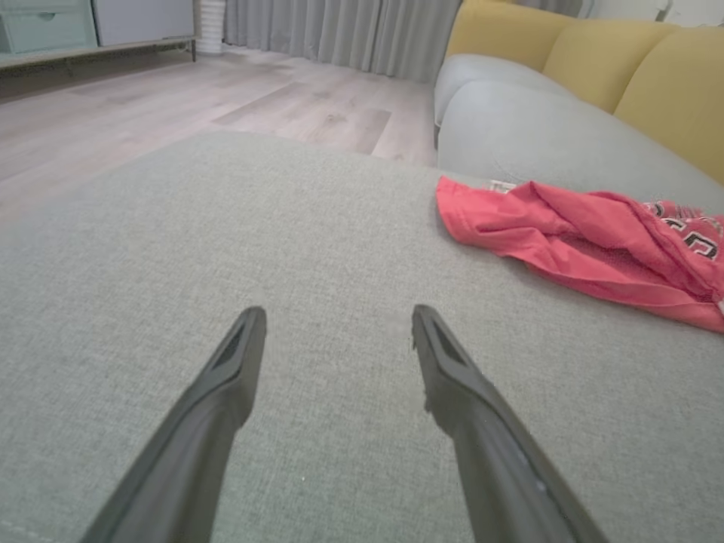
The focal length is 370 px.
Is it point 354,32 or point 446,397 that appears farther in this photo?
point 354,32

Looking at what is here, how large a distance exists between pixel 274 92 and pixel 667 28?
1829 millimetres

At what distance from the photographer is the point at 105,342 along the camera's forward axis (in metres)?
0.180

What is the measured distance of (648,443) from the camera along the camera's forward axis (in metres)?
0.186

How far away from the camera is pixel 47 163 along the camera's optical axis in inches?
41.26

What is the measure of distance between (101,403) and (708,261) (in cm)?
39.6

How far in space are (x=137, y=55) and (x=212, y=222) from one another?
302.5 centimetres

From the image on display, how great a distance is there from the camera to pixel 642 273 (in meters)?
0.288

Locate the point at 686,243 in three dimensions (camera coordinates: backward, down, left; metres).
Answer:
(-0.314, -0.023, -0.269)

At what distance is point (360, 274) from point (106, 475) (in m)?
0.172

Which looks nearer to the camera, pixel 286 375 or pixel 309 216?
pixel 286 375

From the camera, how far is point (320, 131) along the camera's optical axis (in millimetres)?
1743

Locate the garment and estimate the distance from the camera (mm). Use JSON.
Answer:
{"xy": [608, 241], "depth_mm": 296}

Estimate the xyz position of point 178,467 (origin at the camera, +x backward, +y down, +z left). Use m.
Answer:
(-0.058, 0.033, 0.031)

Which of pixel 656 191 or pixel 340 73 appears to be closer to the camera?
pixel 656 191

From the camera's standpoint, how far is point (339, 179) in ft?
1.211

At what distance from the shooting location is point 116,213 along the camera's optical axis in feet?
0.894

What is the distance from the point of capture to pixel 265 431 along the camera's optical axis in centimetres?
16.1
